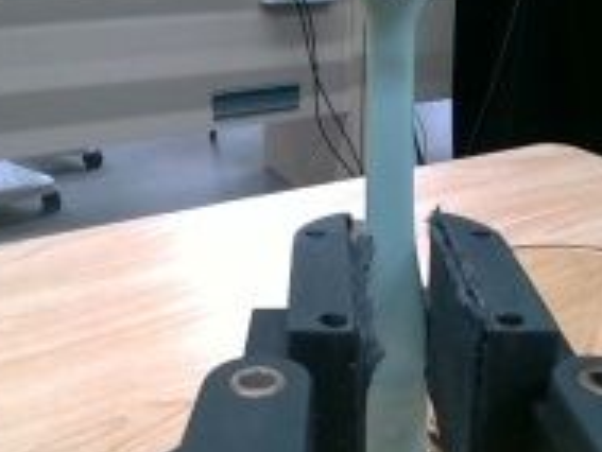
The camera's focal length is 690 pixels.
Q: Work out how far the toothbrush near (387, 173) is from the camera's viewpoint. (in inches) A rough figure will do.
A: 4 in
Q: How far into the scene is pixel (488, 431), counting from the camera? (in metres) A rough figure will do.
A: 0.08 m
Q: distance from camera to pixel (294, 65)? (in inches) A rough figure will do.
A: 63 in
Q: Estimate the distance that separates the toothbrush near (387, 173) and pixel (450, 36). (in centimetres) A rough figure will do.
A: 162 cm
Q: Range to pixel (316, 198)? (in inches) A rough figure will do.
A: 19 in
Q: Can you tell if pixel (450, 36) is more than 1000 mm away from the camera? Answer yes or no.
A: Yes
